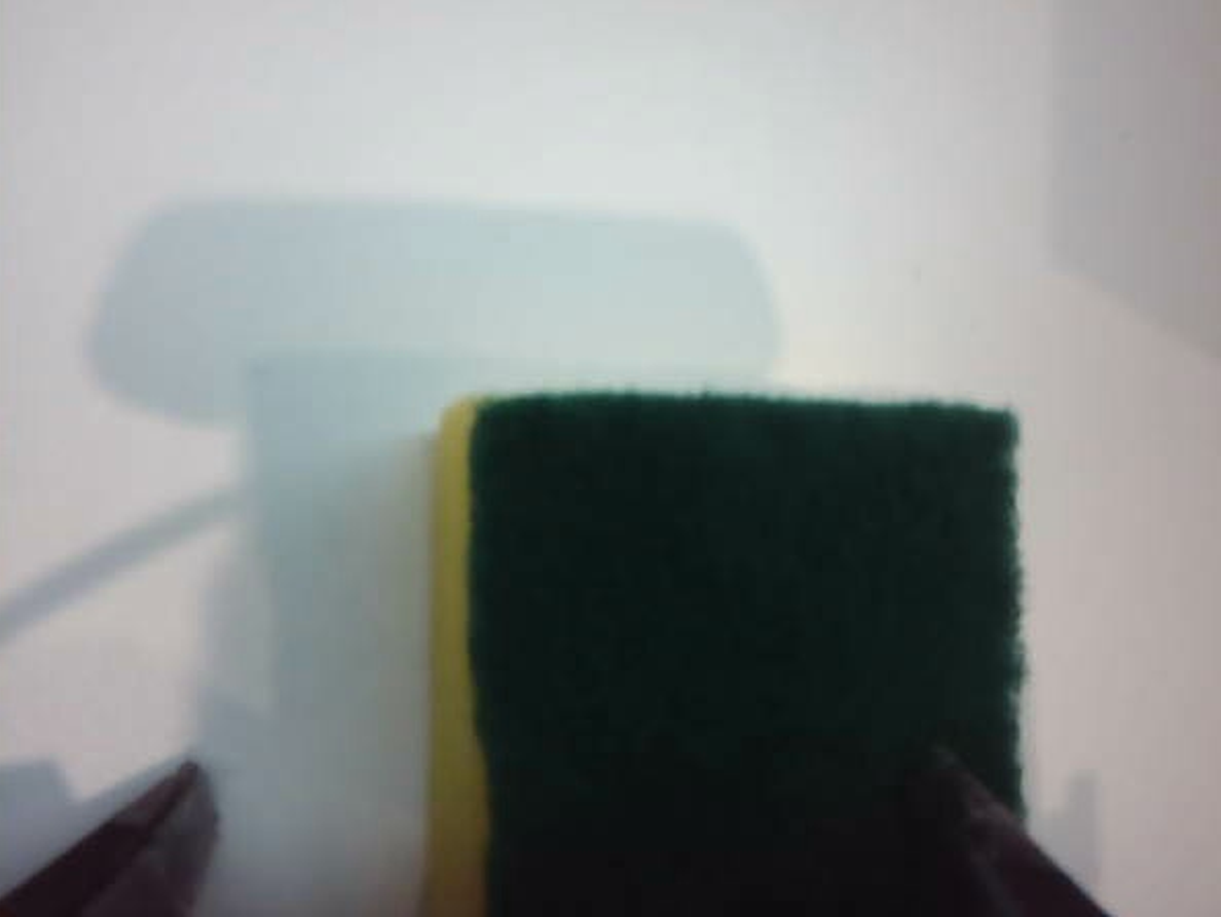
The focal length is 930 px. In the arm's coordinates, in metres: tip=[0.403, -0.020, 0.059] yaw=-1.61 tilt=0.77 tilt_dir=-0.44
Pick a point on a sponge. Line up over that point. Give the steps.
Sponge: at (745, 632)
Where the gripper would land: (567, 799)
Offset right in the picture ≈ 0.016 m
Offset up in the picture ≈ 0.017 m
Picture right, in the arm's axes = (cos(yaw), sin(yaw)) = (cos(-1.61), sin(-1.61)) = (-0.039, -0.999)
Picture up, in the arm's axes = (-sin(yaw), cos(yaw)) = (0.999, -0.039)
Move = offset right × picture right + offset up × picture up = 0.016 × (-0.039, -0.999) + 0.017 × (0.999, -0.039) = (0.016, -0.017) m
New position = tip + move = (0.403, -0.020) + (0.016, -0.017) = (0.419, -0.037) m
Length of the move = √(0.016² + (-0.017)²) = 0.023 m
Lined up already (within 0.02 m)? 0.023 ≥ 0.02, so no
